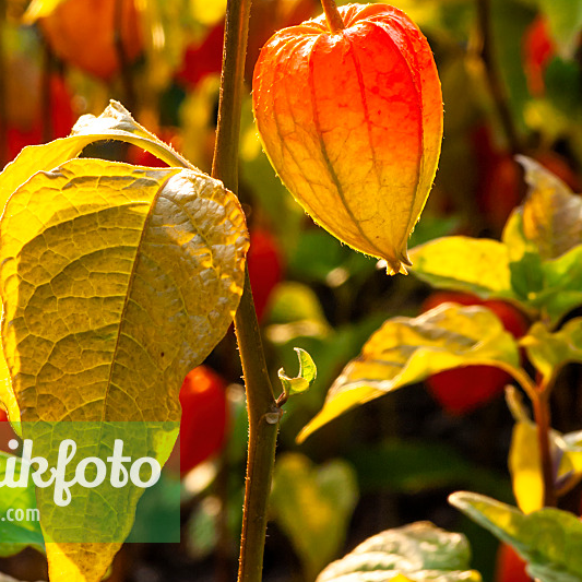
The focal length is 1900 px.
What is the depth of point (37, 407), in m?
0.338
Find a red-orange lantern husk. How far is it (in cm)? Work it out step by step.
Position in the image: (354, 125)
Edge pixels: (341, 9), (390, 271)
Size in the image = sqrt((390 - 341)^2 + (271 - 9)^2) = 267 px
True size ≈ 5.0 cm
Depth = focal length * true size / size in the image = 1900 * 5.0 / 267 = 35.6 cm
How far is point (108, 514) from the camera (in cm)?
33.9
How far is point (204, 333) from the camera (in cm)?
33.3
